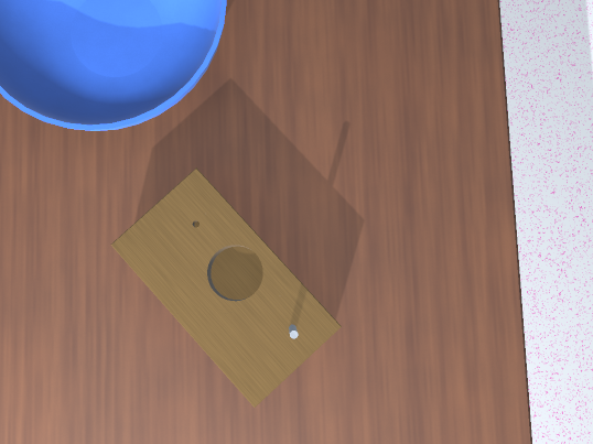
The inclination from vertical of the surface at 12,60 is 36 deg.
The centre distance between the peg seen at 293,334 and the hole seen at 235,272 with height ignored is 5 cm.
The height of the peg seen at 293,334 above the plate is 4 cm.
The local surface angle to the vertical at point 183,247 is 90 deg.
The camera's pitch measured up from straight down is 5 deg.
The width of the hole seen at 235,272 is 3 cm.
